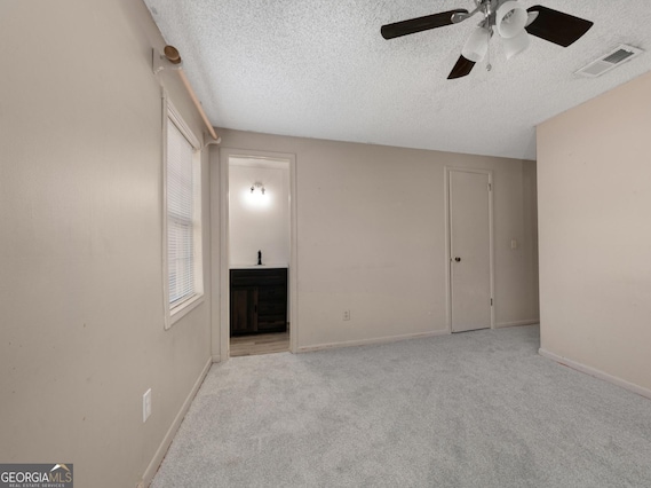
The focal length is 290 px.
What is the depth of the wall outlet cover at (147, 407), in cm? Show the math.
Edge pixels: (147, 389), (146, 420)
True size: about 15.2 cm
Apparent size = sqrt((147 - 146)^2 + (420 - 389)^2) = 31 px
Depth = focal length * true size / apparent size = 290 * 15.2 / 31 = 142.2 cm
